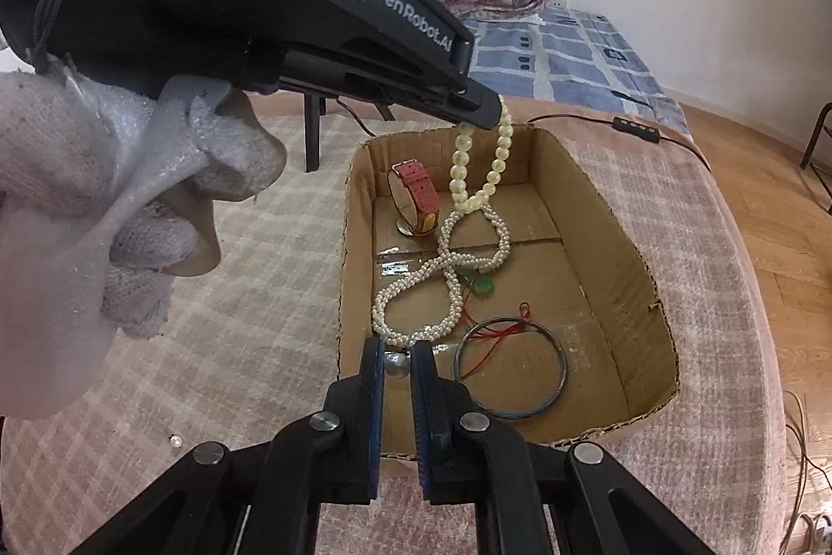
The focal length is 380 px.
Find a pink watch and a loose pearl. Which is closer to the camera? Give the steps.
Pink watch: at (418, 193), depth: about 26.2 cm
Loose pearl: at (176, 442), depth: about 20.0 cm
Depths: 20.0 < 26.2
Closer: loose pearl
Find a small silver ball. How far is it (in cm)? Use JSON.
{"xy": [398, 367], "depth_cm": 22.1}
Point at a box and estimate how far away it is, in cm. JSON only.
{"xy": [581, 222], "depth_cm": 25.0}
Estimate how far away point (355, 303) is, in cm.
21.8
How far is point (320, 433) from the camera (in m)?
0.072
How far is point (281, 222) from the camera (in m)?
0.342
